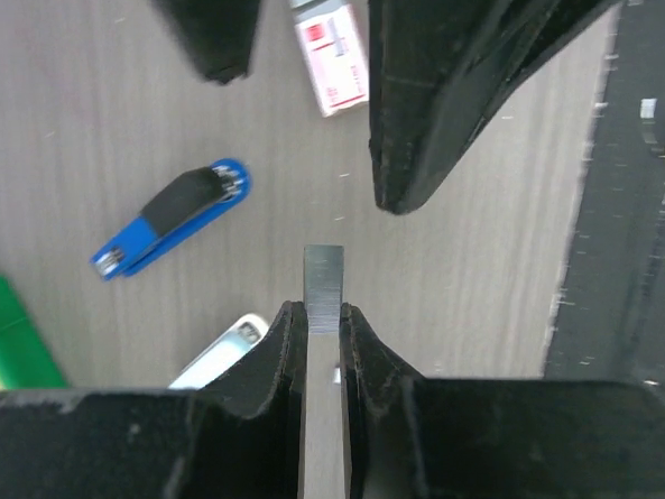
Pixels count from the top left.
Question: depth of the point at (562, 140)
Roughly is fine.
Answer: 31 cm

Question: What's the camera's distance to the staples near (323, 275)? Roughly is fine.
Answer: 14 cm

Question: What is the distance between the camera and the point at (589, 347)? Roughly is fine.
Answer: 34 cm

